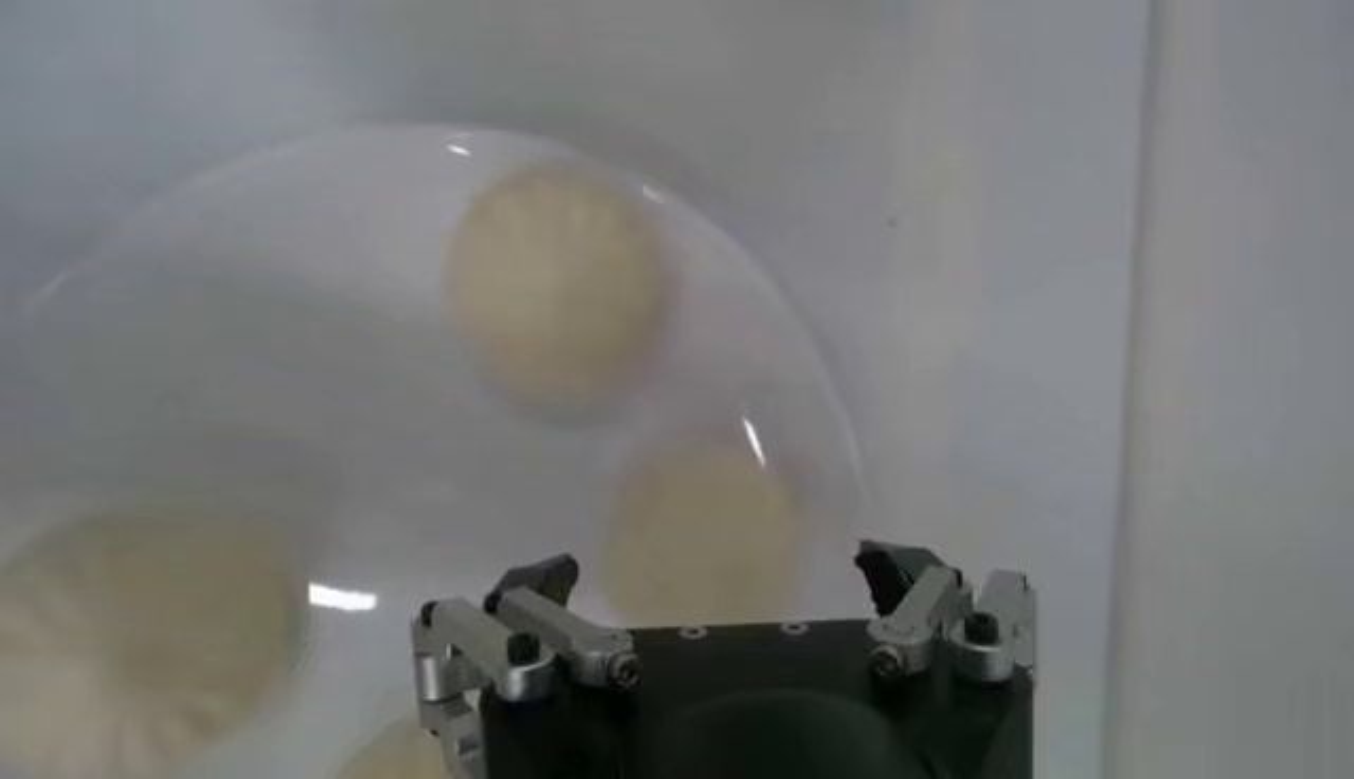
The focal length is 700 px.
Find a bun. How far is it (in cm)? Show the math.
Position in the image: (553, 280)
Edges: (479, 193), (627, 356)
Apparent span = sqrt((627 - 479)^2 + (356 - 193)^2) = 220 px
Actual span: about 8.6 cm
Distance from the camera = focal length * actual span / apparent span = 700 * 8.6 / 220 = 27.4 cm
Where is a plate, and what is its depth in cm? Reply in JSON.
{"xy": [254, 339], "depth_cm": 24.7}
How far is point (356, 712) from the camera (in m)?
0.249
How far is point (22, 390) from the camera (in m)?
0.225
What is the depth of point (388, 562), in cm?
25.7
